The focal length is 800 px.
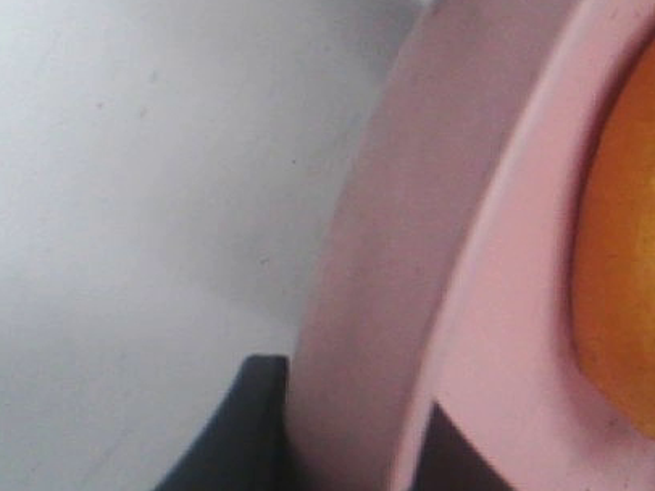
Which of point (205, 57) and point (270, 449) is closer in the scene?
point (270, 449)

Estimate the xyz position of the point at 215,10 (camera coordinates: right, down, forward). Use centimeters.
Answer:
(-3.1, -6.6, 22.3)

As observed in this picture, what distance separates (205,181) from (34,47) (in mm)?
65

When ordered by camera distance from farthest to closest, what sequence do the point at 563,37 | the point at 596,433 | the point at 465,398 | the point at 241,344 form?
the point at 241,344, the point at 596,433, the point at 465,398, the point at 563,37

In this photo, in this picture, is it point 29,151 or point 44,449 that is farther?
point 44,449

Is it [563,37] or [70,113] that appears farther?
[70,113]

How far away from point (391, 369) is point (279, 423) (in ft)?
0.085

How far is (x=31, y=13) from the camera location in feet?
0.619

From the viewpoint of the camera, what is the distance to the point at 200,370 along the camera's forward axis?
0.260 meters

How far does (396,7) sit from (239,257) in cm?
10.0

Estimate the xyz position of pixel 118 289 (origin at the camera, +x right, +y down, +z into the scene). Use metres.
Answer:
(-0.059, 0.012, 0.229)

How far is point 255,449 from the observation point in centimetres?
8.9

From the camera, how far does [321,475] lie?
0.082 meters

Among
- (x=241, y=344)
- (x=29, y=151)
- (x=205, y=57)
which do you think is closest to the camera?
(x=29, y=151)

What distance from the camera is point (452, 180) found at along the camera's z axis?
72 millimetres

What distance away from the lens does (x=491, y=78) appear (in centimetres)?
7.2

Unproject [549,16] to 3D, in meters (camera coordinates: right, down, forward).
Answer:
(0.019, -0.020, 0.070)

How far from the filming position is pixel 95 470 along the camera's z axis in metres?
0.243

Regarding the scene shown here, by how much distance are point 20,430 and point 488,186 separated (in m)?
0.189

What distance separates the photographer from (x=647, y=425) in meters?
0.149

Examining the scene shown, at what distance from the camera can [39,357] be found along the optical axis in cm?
21.9

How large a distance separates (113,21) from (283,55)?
2.26 inches
